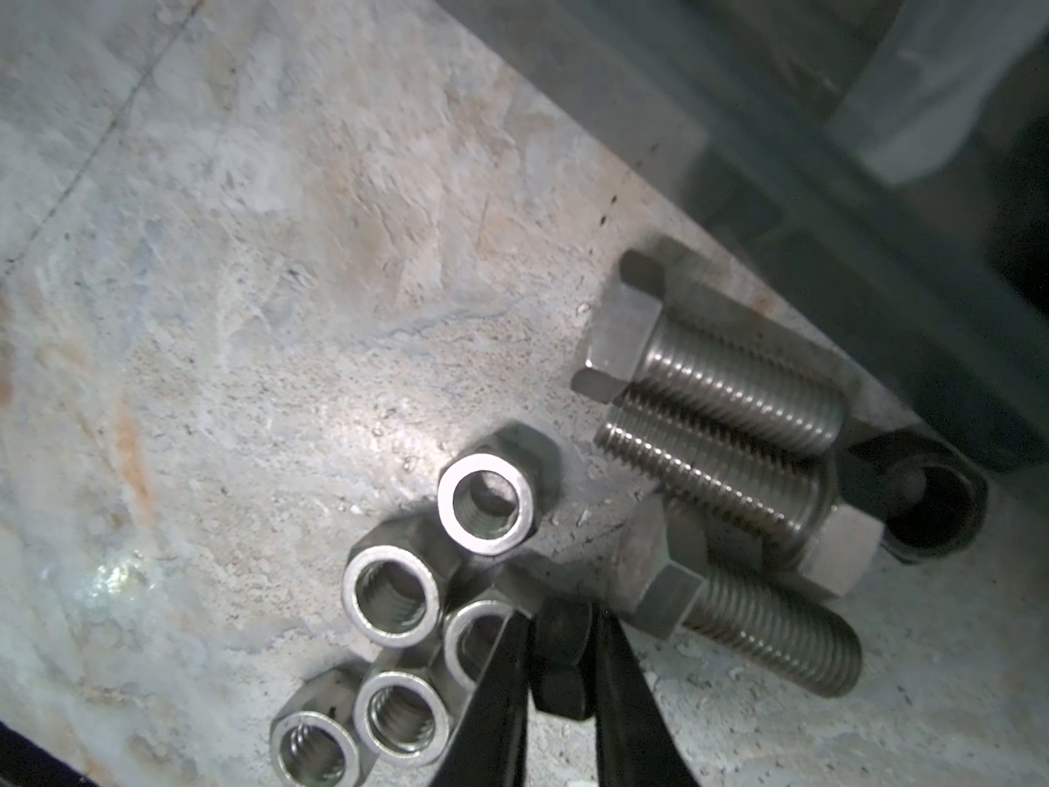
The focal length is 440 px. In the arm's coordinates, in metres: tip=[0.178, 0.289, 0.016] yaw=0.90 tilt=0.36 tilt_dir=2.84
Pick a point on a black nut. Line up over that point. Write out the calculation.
Black nut: at (562, 667)
Where the gripper would land: (551, 641)
Offset right in the image ≈ 0.003 m
Offset up in the image ≈ 0.001 m
Image right, in the arm's axes = (cos(yaw), sin(yaw)) = (cos(0.90), sin(0.90)) = (0.622, 0.783)
Image up, in the arm's axes = (-sin(yaw), cos(yaw)) = (-0.783, 0.622)
Move = offset right · image right + offset up · image up = 0.003 · (0.622, 0.783) + 0.001 · (-0.783, 0.622) = (0.001, 0.003) m
Goal = tip + move = (0.178, 0.289) + (0.001, 0.003) = (0.179, 0.292) m
Distance to move = √(0.001² + 0.003²) = 0.003 m
Already lined up (within 0.02 m)? 0.003 < 0.02, so yes
